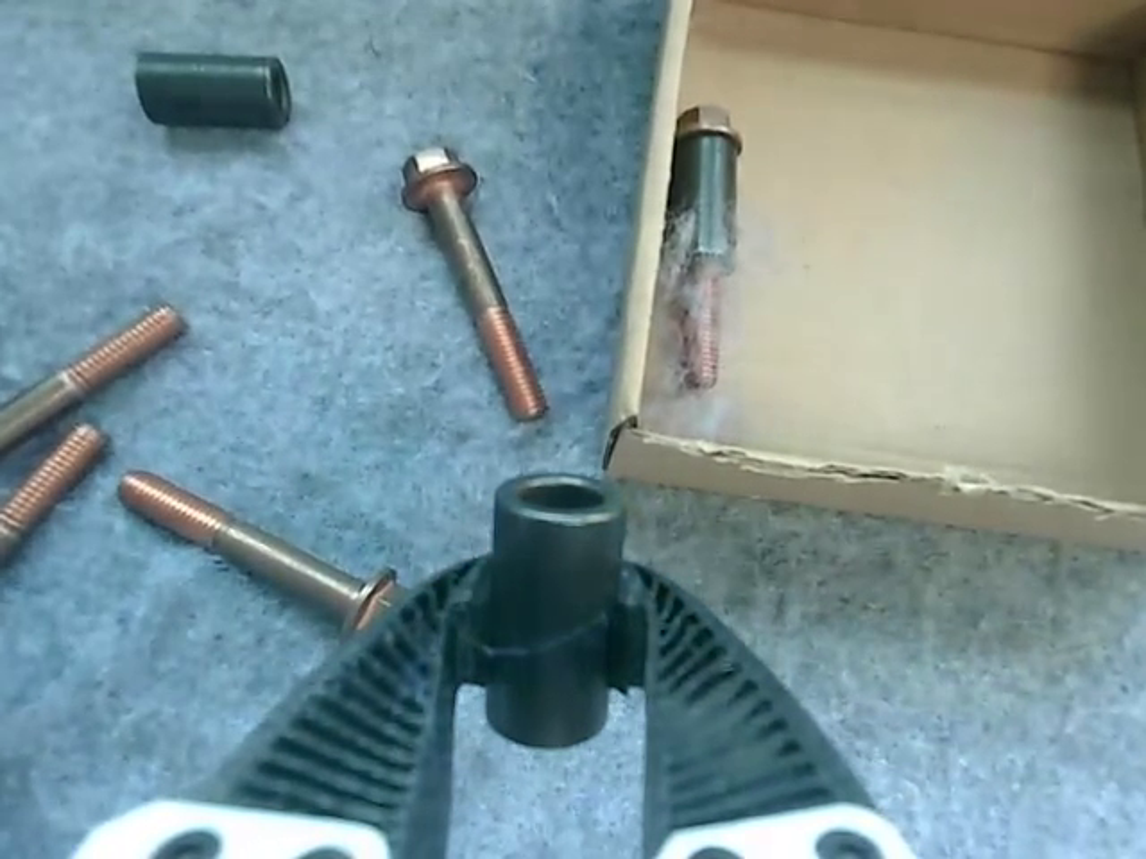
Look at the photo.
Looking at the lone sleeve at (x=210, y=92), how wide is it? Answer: It measures about 1.8 cm.
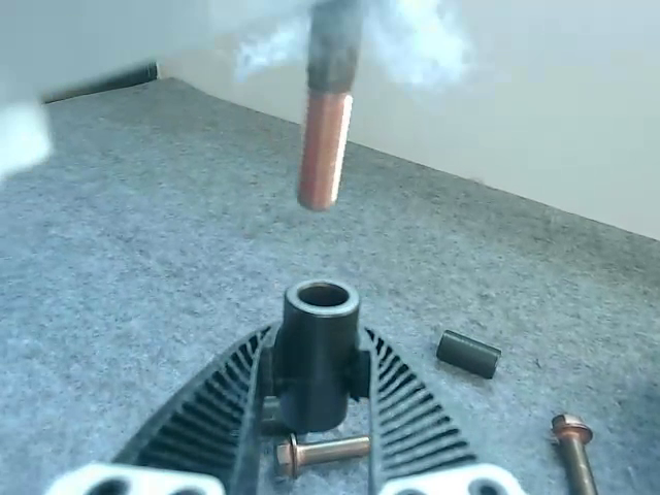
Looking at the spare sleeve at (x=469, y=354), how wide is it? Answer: It measures about 1.9 cm.
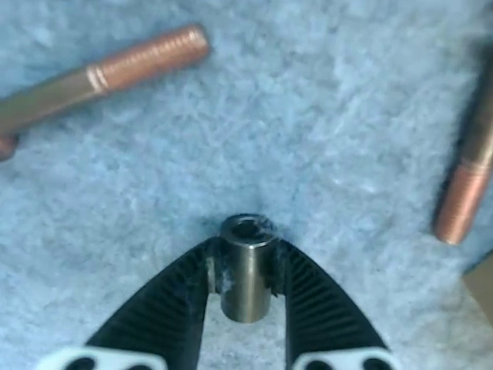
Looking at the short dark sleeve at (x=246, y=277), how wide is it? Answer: It measures about 2.2 cm.
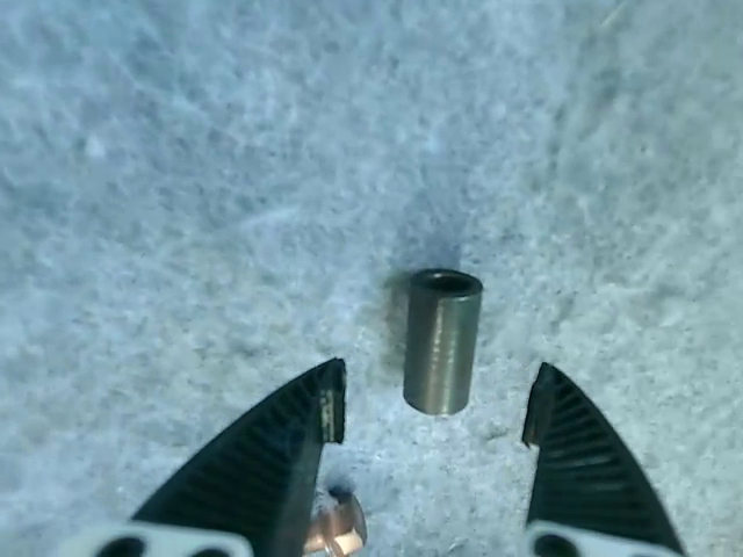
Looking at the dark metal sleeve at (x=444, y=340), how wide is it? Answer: It measures about 1.7 cm.
